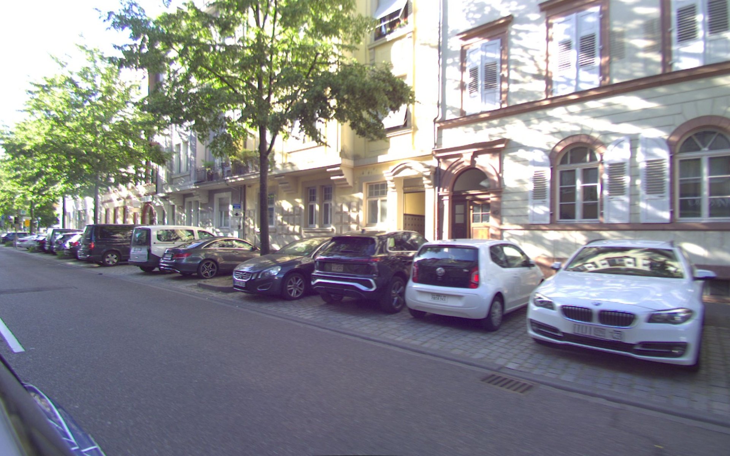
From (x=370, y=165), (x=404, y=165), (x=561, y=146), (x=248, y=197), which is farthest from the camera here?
(x=248, y=197)

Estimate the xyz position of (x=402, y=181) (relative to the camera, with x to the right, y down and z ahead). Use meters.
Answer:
(1.67, -1.70, 14.61)

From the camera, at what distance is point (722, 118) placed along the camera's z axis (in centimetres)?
850

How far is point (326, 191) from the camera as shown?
1752 cm

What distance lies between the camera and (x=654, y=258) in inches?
247

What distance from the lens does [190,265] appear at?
40.4 ft

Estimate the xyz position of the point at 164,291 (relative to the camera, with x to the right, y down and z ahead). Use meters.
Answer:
(-5.24, 1.69, 10.20)

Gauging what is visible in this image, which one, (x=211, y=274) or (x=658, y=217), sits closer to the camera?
(x=658, y=217)

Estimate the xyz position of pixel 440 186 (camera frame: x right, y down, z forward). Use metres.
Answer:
(2.82, -1.35, 13.12)

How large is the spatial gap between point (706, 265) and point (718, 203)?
221 inches

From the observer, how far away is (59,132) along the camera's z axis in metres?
22.5

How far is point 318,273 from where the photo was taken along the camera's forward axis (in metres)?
7.56

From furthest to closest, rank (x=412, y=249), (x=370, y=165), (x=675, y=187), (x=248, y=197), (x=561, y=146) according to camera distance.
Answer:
(x=248, y=197)
(x=370, y=165)
(x=561, y=146)
(x=675, y=187)
(x=412, y=249)

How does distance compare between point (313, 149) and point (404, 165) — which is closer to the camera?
point (404, 165)

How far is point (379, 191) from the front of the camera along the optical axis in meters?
15.4

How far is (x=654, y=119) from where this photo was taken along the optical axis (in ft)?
30.6

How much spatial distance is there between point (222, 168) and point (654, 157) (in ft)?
64.2

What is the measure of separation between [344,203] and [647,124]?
10.4 m

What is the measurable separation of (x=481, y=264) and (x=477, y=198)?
6916mm

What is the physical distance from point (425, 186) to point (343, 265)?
7.16 metres

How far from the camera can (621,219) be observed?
9.67 meters

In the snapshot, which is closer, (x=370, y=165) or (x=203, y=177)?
(x=370, y=165)

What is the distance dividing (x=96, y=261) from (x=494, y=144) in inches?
693
